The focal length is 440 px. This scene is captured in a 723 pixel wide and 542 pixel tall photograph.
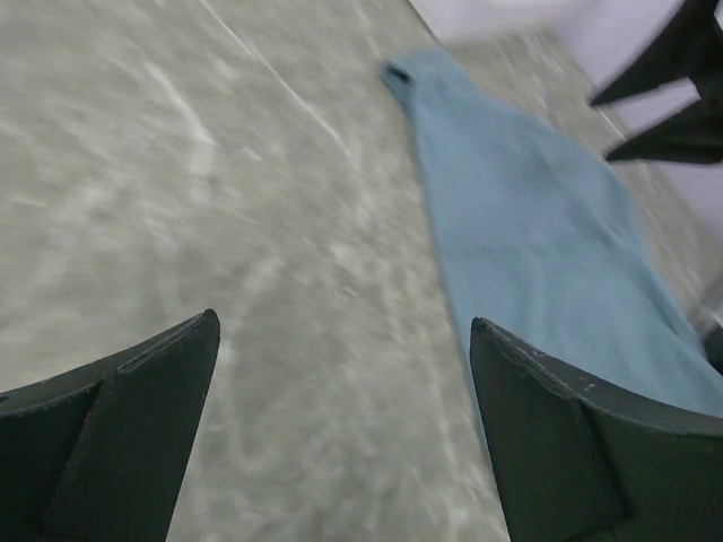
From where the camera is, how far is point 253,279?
14.40 inches

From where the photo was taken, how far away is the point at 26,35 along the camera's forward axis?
1.213ft

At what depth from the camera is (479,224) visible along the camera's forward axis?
0.488m

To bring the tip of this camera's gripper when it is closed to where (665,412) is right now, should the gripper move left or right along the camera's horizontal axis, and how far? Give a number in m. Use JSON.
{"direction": "right", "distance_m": 0.058}

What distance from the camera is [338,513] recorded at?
1.060ft

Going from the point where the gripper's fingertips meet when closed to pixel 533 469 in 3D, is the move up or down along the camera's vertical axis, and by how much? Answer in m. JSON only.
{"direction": "down", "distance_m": 0.024}

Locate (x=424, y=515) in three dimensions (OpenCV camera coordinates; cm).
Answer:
(5.1, 19.1, 34.6)

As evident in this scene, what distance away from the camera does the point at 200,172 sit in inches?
15.09

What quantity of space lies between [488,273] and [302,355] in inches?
8.75

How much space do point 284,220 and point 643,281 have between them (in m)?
0.466

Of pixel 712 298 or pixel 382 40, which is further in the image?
pixel 712 298

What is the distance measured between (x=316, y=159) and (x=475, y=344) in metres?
0.334

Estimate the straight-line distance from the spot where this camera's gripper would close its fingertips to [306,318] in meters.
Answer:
0.225

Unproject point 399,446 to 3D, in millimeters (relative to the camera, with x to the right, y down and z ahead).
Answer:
(32, 141, 359)

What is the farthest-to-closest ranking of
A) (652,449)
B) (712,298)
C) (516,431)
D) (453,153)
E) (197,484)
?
(712,298) > (453,153) > (197,484) > (516,431) > (652,449)

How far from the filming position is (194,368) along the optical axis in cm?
12.8

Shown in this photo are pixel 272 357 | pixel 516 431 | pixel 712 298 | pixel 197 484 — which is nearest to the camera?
pixel 516 431

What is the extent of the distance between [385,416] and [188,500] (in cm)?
15.8

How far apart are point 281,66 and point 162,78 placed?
0.124 meters

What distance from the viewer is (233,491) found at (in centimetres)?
30.3

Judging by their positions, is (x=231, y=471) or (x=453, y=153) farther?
(x=453, y=153)

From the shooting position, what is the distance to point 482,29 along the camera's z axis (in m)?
0.602

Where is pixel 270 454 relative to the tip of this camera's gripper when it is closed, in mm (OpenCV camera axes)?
(-59, 114, 171)

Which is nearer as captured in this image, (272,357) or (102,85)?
(272,357)

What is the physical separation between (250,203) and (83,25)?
222 mm

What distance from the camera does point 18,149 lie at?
13.11 inches

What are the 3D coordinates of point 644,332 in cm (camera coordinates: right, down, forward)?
(34.2, 7.1, 52.7)
